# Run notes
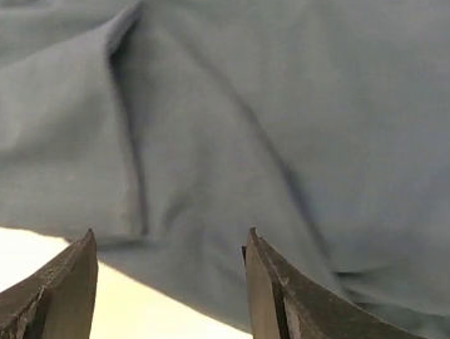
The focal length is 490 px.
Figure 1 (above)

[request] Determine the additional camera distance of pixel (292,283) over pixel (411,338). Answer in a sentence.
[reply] Seen from the camera, pixel (292,283) lies further off than pixel (411,338) by about 2.8 centimetres.
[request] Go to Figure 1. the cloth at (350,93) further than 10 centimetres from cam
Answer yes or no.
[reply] yes
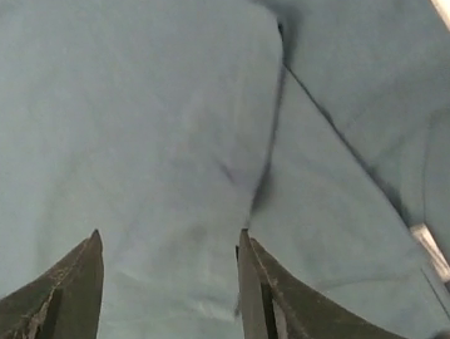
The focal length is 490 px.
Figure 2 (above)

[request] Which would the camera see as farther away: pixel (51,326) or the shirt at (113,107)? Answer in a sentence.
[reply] Of pixel (51,326) and the shirt at (113,107), the one with the larger depth is the shirt at (113,107).
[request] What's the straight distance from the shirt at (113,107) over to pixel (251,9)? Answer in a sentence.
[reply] The shirt at (113,107) and pixel (251,9) are 10.7 centimetres apart.
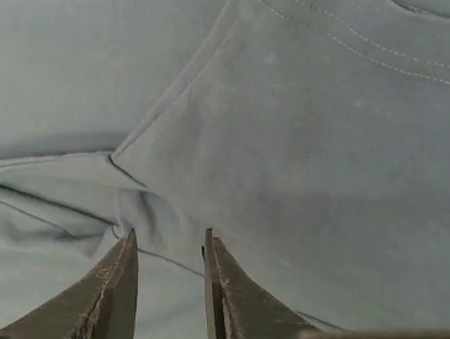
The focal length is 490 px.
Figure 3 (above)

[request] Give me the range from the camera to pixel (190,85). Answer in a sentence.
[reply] Pixel (190,85) appears at a camera distance of 21.1 centimetres.
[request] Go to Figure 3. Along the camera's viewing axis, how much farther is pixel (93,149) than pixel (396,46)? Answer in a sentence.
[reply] Pixel (93,149) is farther from the camera than pixel (396,46) by 6.0 centimetres.
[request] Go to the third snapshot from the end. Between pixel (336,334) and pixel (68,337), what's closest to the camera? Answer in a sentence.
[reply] For pixel (336,334) versus pixel (68,337), closer to the camera is pixel (336,334).
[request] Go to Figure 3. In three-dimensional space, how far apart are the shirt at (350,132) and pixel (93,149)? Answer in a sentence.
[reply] Measured point to point, the shirt at (350,132) and pixel (93,149) are 12.1 centimetres apart.
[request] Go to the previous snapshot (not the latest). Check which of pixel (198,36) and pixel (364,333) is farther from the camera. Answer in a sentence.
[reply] Comparing how far pixel (198,36) and pixel (364,333) are from the camera, the farther is pixel (198,36).
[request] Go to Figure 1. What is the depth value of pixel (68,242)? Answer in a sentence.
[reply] Looking through the camera, pixel (68,242) is about 29.2 centimetres away.
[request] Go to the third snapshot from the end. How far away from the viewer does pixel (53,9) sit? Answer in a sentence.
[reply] Pixel (53,9) is at a depth of 28.2 centimetres.
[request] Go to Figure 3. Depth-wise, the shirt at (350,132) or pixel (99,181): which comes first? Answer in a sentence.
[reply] Between pixel (99,181) and the shirt at (350,132), the nearer to the camera turns out to be the shirt at (350,132).
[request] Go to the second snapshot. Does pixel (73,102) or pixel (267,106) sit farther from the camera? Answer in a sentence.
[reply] Of pixel (73,102) and pixel (267,106), the one farther from the camera is pixel (73,102).
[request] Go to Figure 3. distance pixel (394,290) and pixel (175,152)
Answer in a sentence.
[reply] Pixel (394,290) and pixel (175,152) are 10.9 centimetres apart.
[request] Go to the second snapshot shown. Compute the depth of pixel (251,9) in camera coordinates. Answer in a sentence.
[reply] Pixel (251,9) has a depth from the camera of 25.2 centimetres.
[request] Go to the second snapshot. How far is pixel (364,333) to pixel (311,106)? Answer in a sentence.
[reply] Measured in 3D, the distance from pixel (364,333) to pixel (311,106) is 18.6 centimetres.
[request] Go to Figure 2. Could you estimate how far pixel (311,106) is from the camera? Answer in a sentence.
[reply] Along the camera's viewing axis, pixel (311,106) is 25.3 centimetres out.
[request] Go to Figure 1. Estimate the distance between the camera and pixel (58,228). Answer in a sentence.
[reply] From the lens, pixel (58,228) is about 29.1 centimetres away.
